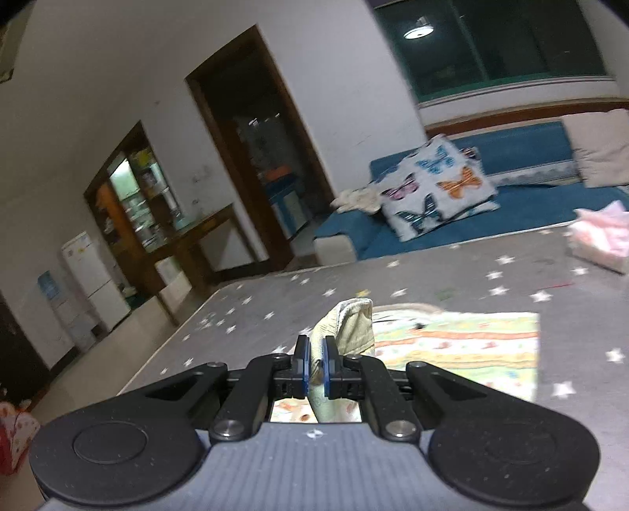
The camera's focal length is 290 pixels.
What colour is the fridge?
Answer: The fridge is white.
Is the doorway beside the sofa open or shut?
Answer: Open
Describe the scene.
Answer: A black two-fingered gripper holds a pale cloth over a grey surface patterned with white stars, with a striped, colourful cloth lying next to it. Behind it is a living room with a sofa, cushions and a window. To the left are a wooden-framed doorway, a lit display cabinet and a white fridge.
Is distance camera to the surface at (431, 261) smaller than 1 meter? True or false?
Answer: True.
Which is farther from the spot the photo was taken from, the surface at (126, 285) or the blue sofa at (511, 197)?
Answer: surface at (126, 285)
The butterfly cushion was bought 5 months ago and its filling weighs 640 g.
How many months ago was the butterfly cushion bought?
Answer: The butterfly cushion was bought 5 months ago.
